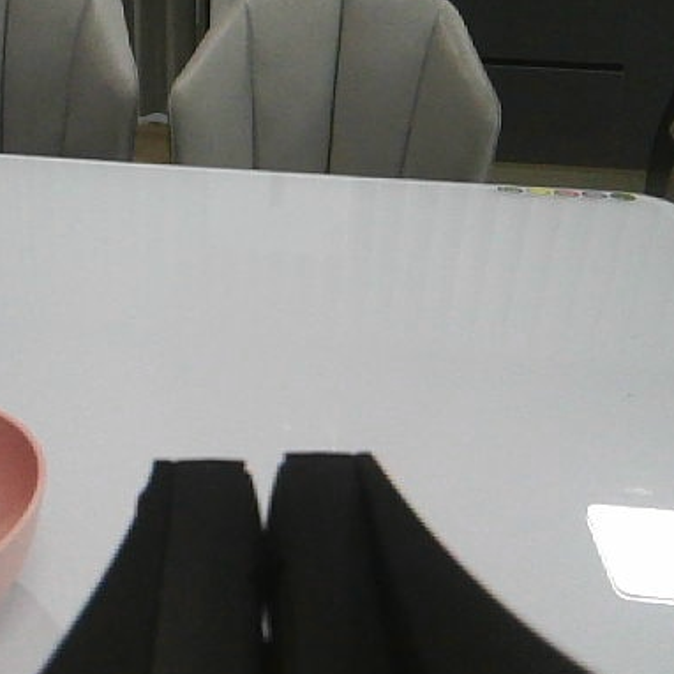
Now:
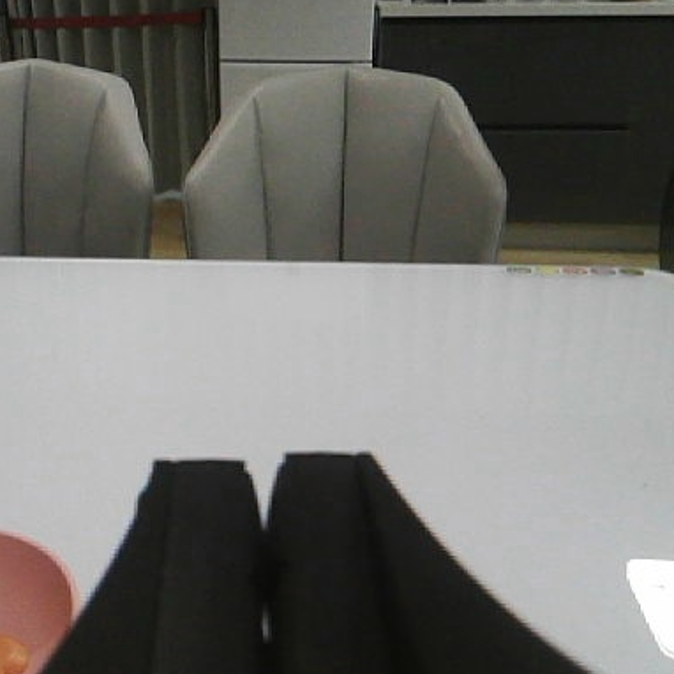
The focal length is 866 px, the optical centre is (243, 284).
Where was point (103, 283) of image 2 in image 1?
[82, 181]
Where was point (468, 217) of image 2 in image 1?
[459, 140]
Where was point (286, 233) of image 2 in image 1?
[273, 147]
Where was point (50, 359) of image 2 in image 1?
[24, 251]
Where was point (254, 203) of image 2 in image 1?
[242, 116]
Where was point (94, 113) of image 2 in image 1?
[79, 14]
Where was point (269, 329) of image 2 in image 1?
[251, 232]
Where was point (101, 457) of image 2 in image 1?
[74, 346]
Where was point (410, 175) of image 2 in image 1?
[403, 94]
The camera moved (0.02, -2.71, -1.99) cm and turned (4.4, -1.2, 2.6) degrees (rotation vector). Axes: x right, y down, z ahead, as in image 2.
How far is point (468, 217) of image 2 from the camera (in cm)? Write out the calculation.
Match in image 1: (459, 140)
Lens distortion: small
Corrected for the turn = (459, 140) rotated by (-4.4, 1.2, -2.6) degrees = (471, 197)
Parallax in y = 197 - 217 = -20 px
Pixels from centre = 197 - 284 = -87 px
Depth = (focal length · move down - pixels from centre · move ahead) / parallax = (866 · (-2.71) - (-87) · (-1.99)) / (-20) = (-2346.86 - 173.13) / (-20) = -2519.99 / (-20) = 126.0 cm
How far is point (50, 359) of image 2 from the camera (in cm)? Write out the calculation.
Match in image 1: (24, 251)
Lens distortion: small
Corrected for the turn = (24, 251) rotated by (-4.4, 1.2, -2.6) degrees = (43, 327)
Parallax in y = 327 - 359 = -32 px
Pixels from centre = 327 - 284 = 43 px
Depth = (focal length · move down - pixels from centre · move ahead) / parallax = (866 · (-2.71) - 43 · (-1.99)) / (-32) = (-2346.86 - (-85.57)) / (-32) = -2261.29 / (-32) = 70.7 cm
